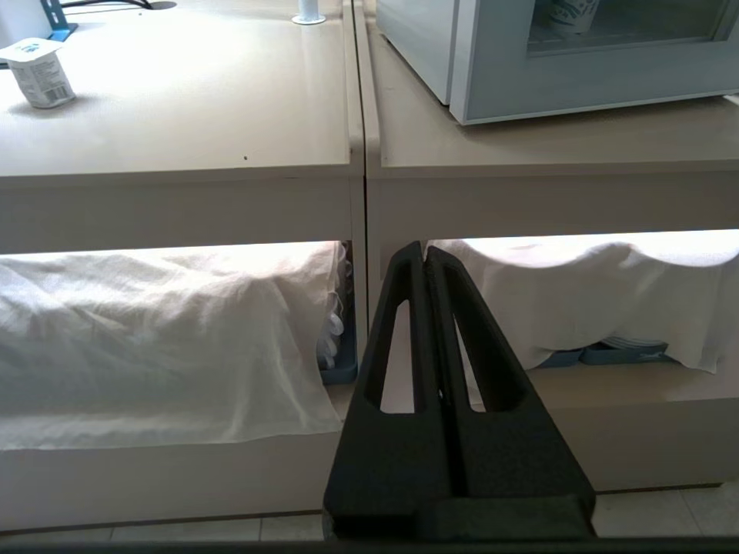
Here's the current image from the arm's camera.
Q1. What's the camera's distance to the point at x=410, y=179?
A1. 52.3 cm

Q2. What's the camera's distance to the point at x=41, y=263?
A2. 84.4 cm

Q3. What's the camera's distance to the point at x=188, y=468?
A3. 93.6 cm

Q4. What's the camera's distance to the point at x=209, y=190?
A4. 51.7 cm

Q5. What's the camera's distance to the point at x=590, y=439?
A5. 95.2 cm

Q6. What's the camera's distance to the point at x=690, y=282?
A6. 77.9 cm

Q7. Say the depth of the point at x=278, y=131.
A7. 55.8 cm

